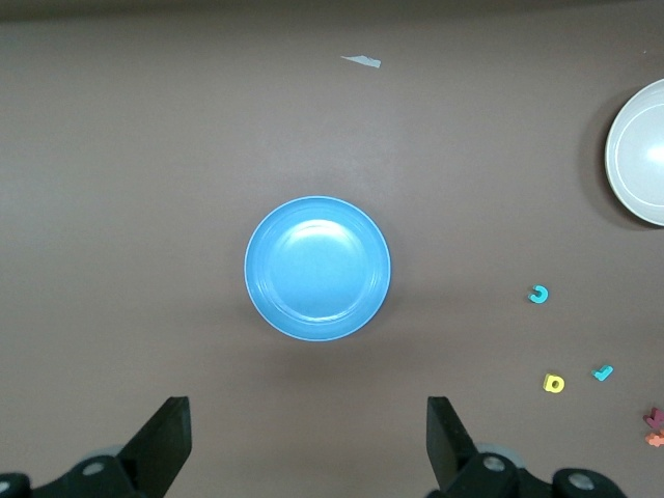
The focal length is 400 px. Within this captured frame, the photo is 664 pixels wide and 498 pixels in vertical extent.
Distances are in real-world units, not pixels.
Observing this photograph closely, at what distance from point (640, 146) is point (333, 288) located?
1.513 feet

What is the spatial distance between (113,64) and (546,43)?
59.3 centimetres

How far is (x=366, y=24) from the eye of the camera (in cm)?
54.2

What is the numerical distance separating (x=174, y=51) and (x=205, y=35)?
48mm

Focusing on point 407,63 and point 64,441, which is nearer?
point 407,63

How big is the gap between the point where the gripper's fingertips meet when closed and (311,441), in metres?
0.47

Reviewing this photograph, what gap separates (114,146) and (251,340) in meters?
0.33

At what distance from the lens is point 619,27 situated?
538 millimetres

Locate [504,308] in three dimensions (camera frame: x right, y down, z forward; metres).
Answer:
(0.241, 0.078, 0.570)

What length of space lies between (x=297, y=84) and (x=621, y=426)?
0.68 metres

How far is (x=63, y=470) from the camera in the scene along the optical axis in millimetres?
596

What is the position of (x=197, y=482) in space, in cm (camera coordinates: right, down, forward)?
(-20.5, 34.2, 59.5)

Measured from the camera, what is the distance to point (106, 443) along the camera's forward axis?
1.942 ft

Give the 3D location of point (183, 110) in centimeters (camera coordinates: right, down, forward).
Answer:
(-21.1, -19.8, 55.4)

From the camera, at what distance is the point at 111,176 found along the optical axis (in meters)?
0.56

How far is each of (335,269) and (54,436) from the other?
48.7 centimetres

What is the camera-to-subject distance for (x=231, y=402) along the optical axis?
23.02 inches

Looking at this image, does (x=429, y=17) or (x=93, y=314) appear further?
(x=93, y=314)

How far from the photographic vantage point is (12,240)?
57.0 cm

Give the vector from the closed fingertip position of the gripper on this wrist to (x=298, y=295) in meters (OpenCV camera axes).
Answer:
(-0.041, -0.004, 0.400)

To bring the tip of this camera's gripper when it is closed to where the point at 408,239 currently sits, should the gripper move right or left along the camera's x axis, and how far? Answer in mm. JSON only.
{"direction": "right", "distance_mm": 113}

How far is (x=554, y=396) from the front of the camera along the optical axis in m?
0.58

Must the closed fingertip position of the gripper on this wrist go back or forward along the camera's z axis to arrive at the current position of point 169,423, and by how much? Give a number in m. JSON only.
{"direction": "back", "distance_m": 0.033}

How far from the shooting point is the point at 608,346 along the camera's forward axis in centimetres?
57.3
